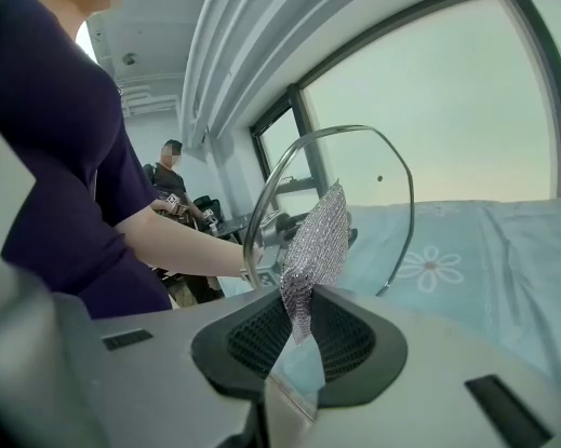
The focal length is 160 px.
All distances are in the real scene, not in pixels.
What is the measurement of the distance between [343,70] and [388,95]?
41.2 centimetres

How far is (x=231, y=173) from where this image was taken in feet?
7.715

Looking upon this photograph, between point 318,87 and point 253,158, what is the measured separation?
123.1cm

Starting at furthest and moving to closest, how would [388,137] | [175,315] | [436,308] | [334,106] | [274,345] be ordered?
[334,106], [388,137], [436,308], [274,345], [175,315]

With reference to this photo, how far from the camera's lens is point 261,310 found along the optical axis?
0.078 meters

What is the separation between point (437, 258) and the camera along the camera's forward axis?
0.276 m

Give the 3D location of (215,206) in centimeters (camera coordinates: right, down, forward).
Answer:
(-111.3, -28.1, 273.0)

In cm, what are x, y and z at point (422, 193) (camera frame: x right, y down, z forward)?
(88.5, -17.3, 78.9)

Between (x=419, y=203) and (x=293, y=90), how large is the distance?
4.438 ft

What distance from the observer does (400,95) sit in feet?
2.071

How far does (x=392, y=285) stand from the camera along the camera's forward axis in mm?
282

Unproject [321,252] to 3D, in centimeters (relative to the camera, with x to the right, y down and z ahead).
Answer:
(2.7, 1.9, 10.6)

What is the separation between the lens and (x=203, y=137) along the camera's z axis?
2.309 meters

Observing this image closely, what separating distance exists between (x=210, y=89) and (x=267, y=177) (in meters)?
1.247

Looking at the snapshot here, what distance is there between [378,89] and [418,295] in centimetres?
115.8

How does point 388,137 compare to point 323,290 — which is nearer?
point 323,290

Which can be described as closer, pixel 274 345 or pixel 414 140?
pixel 274 345

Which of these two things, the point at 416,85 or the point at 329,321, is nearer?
the point at 329,321

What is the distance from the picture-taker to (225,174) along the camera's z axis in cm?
257.7

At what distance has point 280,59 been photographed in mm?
823

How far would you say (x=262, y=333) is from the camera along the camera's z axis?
80 mm

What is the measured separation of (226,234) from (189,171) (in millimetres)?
1816

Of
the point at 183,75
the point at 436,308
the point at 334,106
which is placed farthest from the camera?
the point at 183,75
